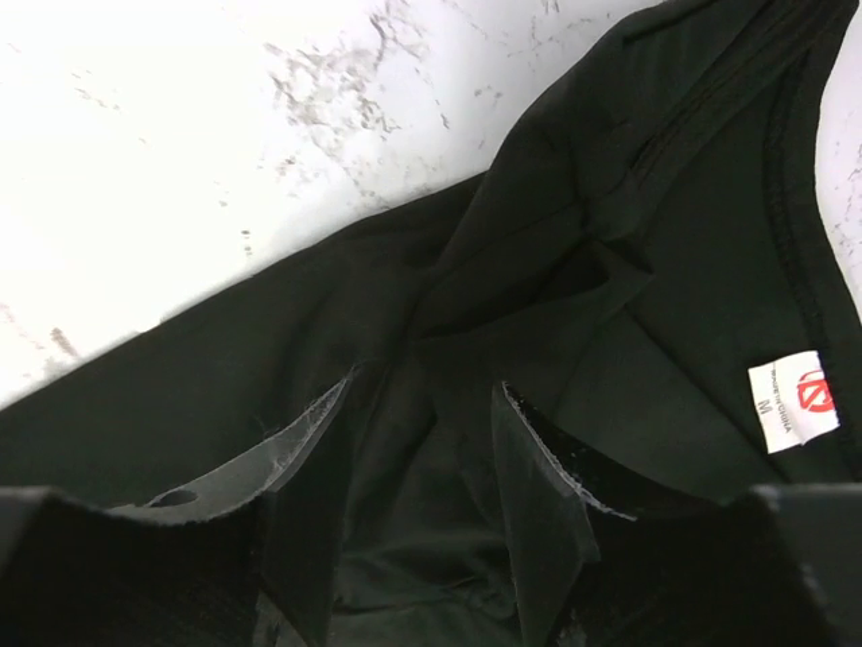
(1) Would the fingertips stop short of the black cloth located at 636,256 with the gripper advancing 19 mm?
A: No
B: Yes
Solution: B
(2) Relative to the black cloth located at 636,256, is the gripper on the right?
A: Yes
B: No
Solution: B
(3) Keeping the camera still, which direction would the label have to move to be centred left-to-right in the image? Choose left or right.
A: left
B: right
Solution: A
(4) Tell me if the label is up or down from the black cloth located at 636,256 in this photo.
A: up
B: down
Solution: B
